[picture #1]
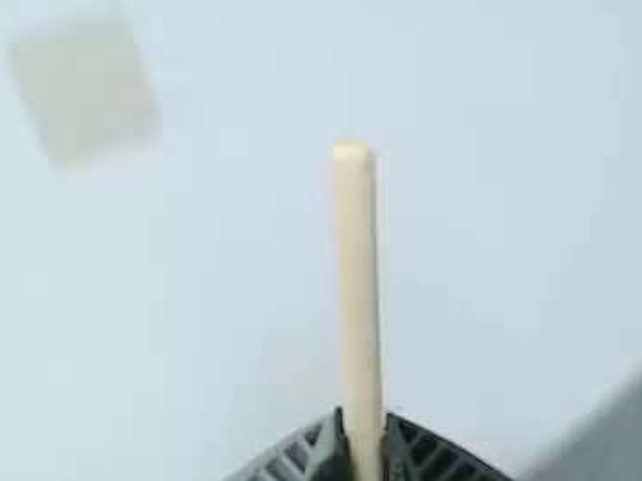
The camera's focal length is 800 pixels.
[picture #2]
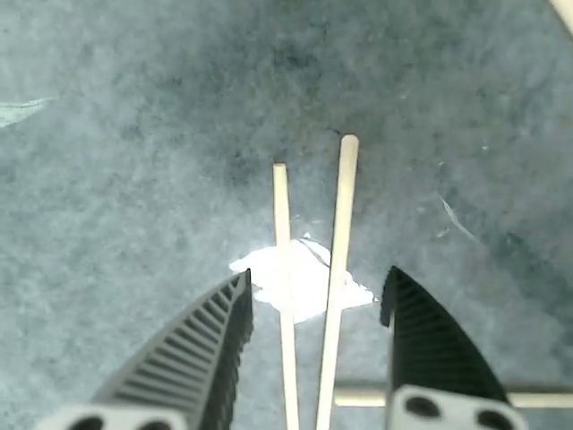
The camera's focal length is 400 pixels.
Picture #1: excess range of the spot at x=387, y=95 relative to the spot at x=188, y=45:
6.3 cm
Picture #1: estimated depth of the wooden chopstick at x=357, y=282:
12.0 cm
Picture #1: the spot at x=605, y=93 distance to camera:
56.4 cm
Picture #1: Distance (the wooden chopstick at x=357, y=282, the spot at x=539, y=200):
46.0 cm
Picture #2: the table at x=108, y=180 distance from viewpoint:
14.3 cm
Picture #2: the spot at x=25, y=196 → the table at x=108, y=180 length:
3.2 cm
